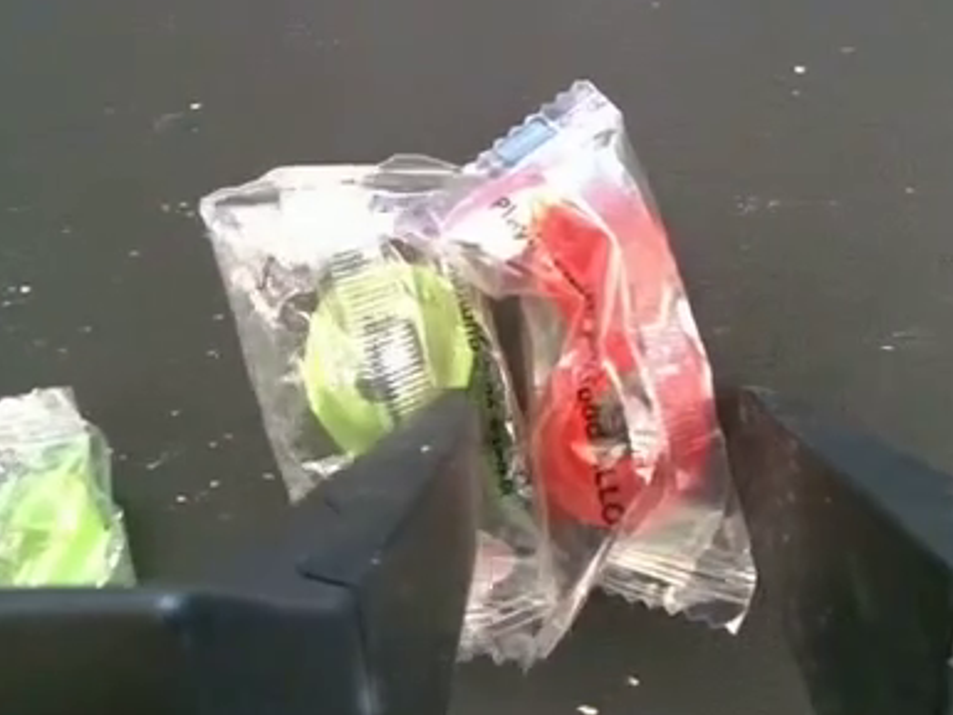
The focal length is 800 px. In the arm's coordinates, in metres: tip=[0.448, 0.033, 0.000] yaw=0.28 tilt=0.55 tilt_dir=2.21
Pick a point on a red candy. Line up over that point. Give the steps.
Red candy: pixel (605, 372)
Spot straight below the gripper: (625, 418)
Offset right in the picture ≈ 0.000 m
Offset up in the picture ≈ 0.006 m
Picture right, in the arm's axes = (cos(yaw), sin(yaw)) = (cos(0.28), sin(0.28)) = (0.961, 0.276)
Picture up, in the arm's axes = (-sin(yaw), cos(yaw)) = (-0.276, 0.961)
Move = offset right × picture right + offset up × picture up = 0.000 × (0.961, 0.276) + 0.006 × (-0.276, 0.961) = (-0.002, 0.006) m
New position = tip + move = (0.448, 0.033) + (-0.002, 0.006) = (0.446, 0.039) m
Length of the move = √((-0.002)² + 0.006²) = 0.006 m
Lined up before moving (within 0.02 m)? 0.006 < 0.02, so yes
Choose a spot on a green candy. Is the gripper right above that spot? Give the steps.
Green candy: pixel (379, 355)
Spot straight below the gripper: (625, 418)
Offset right in the picture ≈ -0.029 m
Offset up in the picture ≈ 0.008 m
Picture right, in the arm's axes = (cos(yaw), sin(yaw)) = (cos(0.28), sin(0.28)) = (0.961, 0.276)
Picture up, in the arm's axes = (-sin(yaw), cos(yaw)) = (-0.276, 0.961)
Move = offset right × picture right + offset up × picture up = -0.029 × (0.961, 0.276) + 0.008 × (-0.276, 0.961) = (-0.030, 0.000) m
New position = tip + move = (0.448, 0.033) + (-0.030, 0.000) = (0.418, 0.033) m
Length of the move = √((-0.030)² + 0.000²) = 0.030 m
Lined up (within 0.02 m)? 0.030 ≥ 0.02, so no
